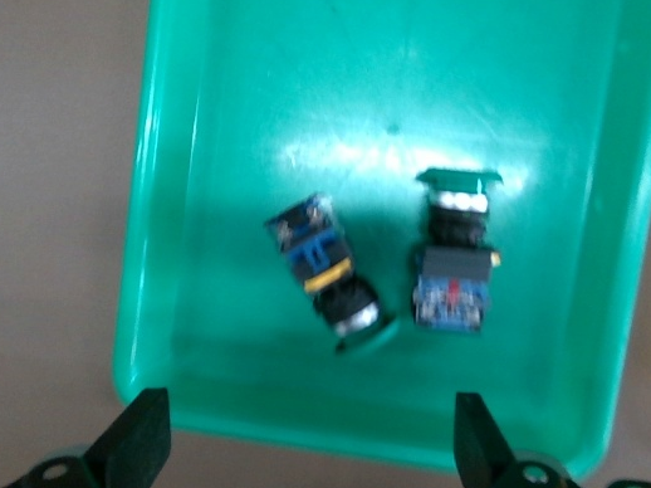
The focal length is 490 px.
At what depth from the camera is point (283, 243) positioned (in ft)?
0.754

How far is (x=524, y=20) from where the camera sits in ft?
0.789

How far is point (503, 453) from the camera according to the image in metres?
0.114

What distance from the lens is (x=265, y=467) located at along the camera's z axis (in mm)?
279

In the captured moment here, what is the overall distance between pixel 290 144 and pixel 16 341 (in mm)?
193

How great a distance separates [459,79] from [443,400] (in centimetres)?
17.2

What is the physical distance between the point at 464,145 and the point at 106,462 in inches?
8.22

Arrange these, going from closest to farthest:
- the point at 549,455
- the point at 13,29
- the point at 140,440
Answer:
the point at 140,440 → the point at 549,455 → the point at 13,29

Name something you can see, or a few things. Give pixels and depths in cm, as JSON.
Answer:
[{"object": "green tray", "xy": [170, 211], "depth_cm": 26.0}]

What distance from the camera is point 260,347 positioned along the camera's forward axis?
271 mm

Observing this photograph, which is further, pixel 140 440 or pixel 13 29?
pixel 13 29

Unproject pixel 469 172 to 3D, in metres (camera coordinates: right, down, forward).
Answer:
(0.076, -0.037, 0.251)

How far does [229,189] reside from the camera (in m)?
0.265

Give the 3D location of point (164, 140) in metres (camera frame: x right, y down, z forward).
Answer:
(-0.082, -0.053, 0.249)

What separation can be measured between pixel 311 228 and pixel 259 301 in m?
0.064

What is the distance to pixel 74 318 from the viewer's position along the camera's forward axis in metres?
0.281

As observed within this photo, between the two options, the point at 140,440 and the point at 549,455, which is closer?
the point at 140,440

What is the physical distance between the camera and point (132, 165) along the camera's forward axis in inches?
9.65
